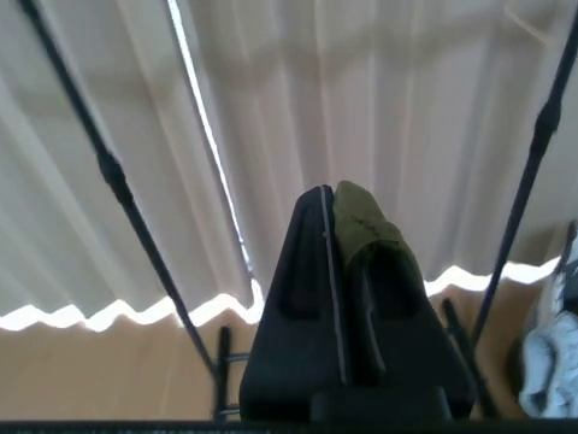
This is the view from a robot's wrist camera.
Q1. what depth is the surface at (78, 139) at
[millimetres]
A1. I'd say 925 millimetres.

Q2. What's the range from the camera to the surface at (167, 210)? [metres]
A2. About 1.069 metres.

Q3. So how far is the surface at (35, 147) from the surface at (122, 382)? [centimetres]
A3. About 74.2 centimetres.

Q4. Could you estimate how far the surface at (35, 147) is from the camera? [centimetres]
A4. That's 92.4 centimetres.

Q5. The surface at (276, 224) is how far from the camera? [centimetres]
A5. The depth is 112.8 centimetres.

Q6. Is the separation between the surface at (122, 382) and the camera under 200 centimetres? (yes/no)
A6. yes

